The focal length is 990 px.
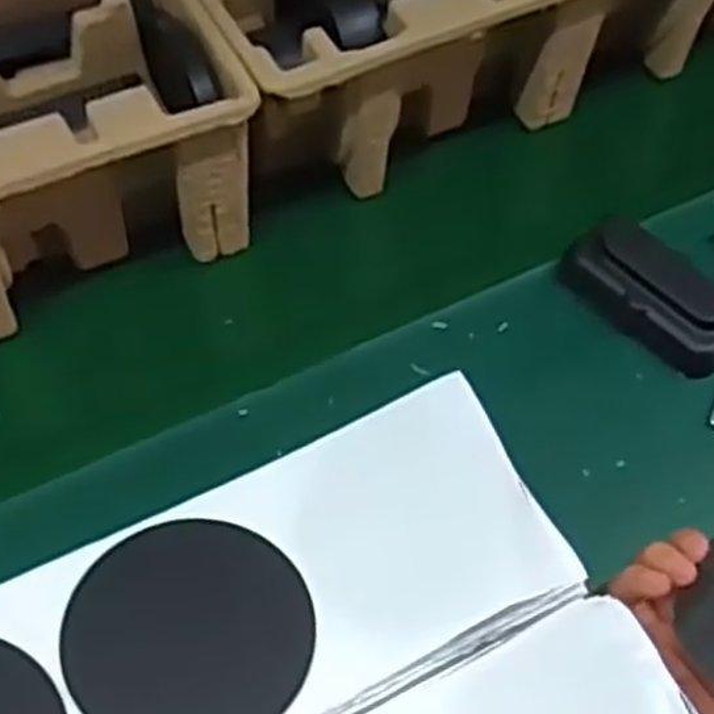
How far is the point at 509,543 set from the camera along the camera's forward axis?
395 mm

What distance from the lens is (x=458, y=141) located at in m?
0.673

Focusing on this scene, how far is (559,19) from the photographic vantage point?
0.595 meters

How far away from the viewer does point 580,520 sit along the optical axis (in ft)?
1.629

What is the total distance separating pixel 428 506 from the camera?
1.302ft

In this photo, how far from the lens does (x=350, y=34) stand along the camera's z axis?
1.882 feet

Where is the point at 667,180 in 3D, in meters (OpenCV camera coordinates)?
(0.241, -0.132, 0.796)

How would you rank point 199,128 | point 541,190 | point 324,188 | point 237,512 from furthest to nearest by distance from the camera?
1. point 541,190
2. point 324,188
3. point 199,128
4. point 237,512

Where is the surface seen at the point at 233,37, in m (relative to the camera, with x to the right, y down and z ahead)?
(-0.061, -0.157, 0.540)

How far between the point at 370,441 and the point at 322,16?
26.4 centimetres

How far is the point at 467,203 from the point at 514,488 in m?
0.339

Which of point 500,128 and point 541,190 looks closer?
point 500,128

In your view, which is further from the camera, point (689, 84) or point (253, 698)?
point (689, 84)

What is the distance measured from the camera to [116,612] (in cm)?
37.6

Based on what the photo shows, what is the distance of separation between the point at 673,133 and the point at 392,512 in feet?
1.603

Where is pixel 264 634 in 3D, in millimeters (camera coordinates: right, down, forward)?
(-36, 107, 372)

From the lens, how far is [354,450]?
0.410 m

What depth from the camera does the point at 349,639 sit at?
0.372 metres

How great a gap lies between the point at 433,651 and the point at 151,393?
1.018 ft

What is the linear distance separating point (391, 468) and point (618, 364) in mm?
195

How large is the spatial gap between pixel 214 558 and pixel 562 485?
0.199 m

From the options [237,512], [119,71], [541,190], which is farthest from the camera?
[541,190]

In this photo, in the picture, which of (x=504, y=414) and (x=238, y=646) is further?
(x=504, y=414)
